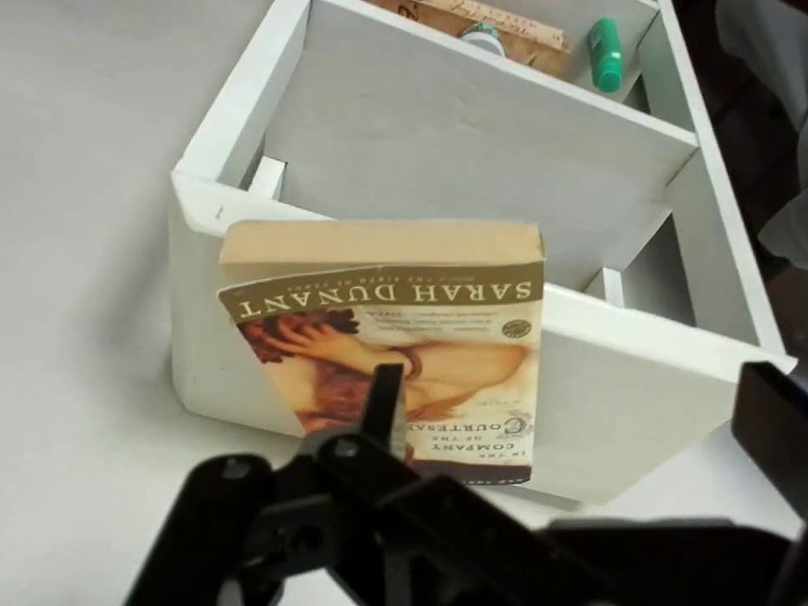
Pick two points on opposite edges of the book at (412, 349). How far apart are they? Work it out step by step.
Physical size ≈ 13.2 cm
Endpoints: (243, 341), (538, 355)
Apparent size = √((538 - 243)² + (355 - 341)²) = 295 px
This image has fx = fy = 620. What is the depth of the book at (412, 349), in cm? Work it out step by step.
Distance from the camera = focal length · physical size / apparent size = 620 · 13.2 / 295 = 27.7 cm
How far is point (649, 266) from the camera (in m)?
0.643
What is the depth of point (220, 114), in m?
0.308
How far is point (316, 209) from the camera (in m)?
0.550
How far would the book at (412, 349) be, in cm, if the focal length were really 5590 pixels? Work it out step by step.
Distance from the camera = focal length · physical size / apparent size = 5590 · 13.2 / 295 = 250.1 cm
